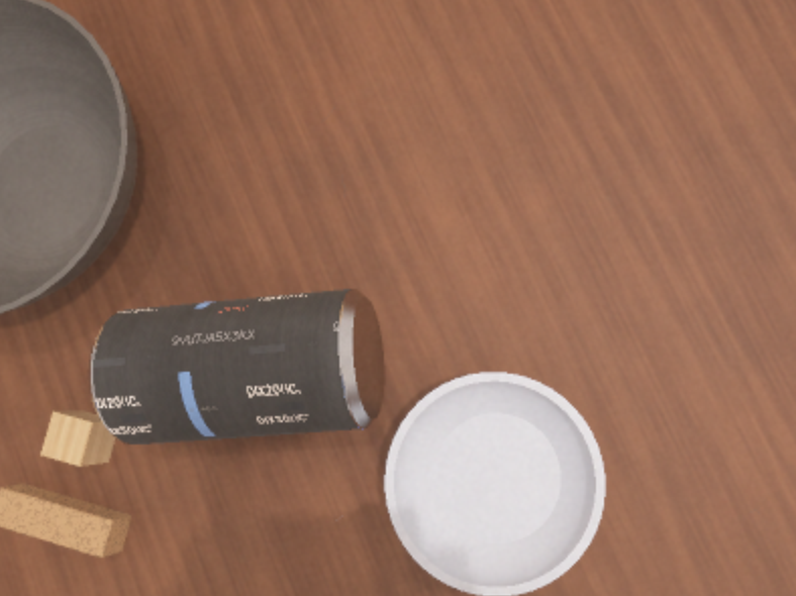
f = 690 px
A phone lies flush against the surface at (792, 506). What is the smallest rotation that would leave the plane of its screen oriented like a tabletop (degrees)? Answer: 0 deg
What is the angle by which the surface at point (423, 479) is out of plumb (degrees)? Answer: 56 deg
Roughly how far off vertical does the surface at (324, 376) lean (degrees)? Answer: 74 deg
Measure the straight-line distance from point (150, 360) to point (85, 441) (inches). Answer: 3 inches
